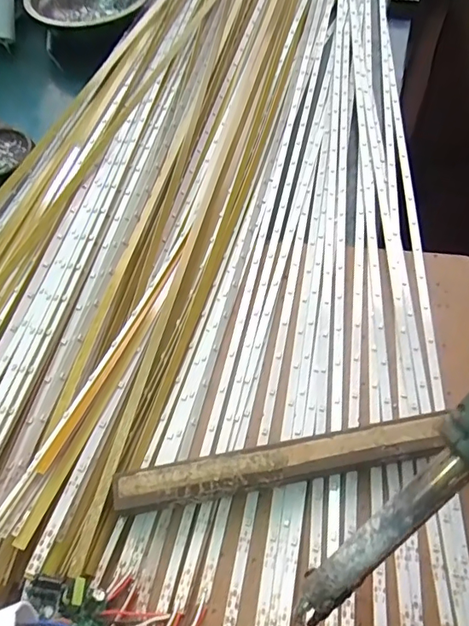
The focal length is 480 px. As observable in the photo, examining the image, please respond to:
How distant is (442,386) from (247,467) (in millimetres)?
130

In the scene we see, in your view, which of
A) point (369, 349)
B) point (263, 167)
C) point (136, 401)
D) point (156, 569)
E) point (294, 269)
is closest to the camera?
point (156, 569)

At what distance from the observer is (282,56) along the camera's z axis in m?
0.459

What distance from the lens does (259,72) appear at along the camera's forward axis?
1.486 feet

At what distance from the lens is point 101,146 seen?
1.240ft

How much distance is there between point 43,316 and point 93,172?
0.131 metres

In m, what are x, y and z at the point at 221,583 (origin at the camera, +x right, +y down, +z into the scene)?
(-0.007, 0.135, 0.238)

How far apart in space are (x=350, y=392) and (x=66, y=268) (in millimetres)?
195

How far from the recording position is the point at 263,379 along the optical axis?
29.9cm

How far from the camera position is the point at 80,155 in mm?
378

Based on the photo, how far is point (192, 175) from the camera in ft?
1.284

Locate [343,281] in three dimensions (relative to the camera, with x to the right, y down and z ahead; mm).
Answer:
(74, -21, 332)

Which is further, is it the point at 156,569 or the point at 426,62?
the point at 426,62

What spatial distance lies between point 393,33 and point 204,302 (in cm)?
34.1

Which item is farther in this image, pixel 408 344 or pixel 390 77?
pixel 390 77

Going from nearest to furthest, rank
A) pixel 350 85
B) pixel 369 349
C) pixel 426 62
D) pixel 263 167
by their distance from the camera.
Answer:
pixel 369 349 < pixel 263 167 < pixel 350 85 < pixel 426 62

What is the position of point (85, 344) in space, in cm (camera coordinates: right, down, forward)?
(-8.8, 1.9, 28.5)

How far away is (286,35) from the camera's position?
47.5 centimetres

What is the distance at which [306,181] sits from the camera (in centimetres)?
38.5

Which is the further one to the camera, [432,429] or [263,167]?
[263,167]

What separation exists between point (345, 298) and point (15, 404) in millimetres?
213

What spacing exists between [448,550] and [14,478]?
22.2 centimetres

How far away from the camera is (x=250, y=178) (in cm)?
38.1
